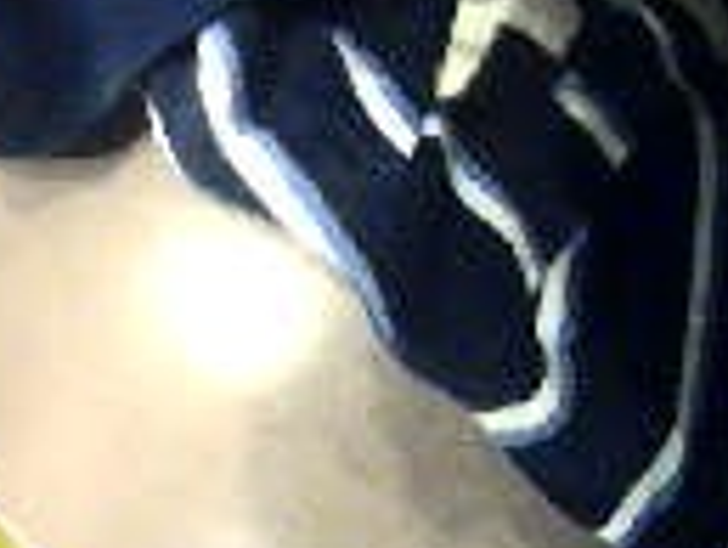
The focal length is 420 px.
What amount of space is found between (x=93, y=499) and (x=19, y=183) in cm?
9.8

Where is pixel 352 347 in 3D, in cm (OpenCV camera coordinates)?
(-0.2, 1.4, 8.6)

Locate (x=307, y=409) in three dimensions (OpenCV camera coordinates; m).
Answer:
(-0.010, 0.027, 0.086)

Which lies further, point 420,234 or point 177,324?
point 177,324

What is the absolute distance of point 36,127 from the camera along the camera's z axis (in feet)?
0.244

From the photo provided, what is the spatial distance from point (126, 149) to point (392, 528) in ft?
0.335

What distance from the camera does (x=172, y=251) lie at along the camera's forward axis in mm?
90

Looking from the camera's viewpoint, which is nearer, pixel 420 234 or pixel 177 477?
pixel 420 234

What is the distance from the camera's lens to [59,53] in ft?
0.223

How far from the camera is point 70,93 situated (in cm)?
7.3

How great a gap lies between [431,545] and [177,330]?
0.072 m

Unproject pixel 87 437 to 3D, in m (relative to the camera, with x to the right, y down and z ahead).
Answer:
(-0.072, 0.042, 0.092)

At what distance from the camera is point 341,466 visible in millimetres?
85

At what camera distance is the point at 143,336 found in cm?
9.1

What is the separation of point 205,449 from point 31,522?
83mm

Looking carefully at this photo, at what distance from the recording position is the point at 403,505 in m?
0.084

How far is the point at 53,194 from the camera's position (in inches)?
3.71

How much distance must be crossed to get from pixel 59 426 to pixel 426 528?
100 millimetres

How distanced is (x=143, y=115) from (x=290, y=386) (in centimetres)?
6.9

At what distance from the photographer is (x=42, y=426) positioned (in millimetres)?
94

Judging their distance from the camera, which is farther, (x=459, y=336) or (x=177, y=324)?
(x=177, y=324)
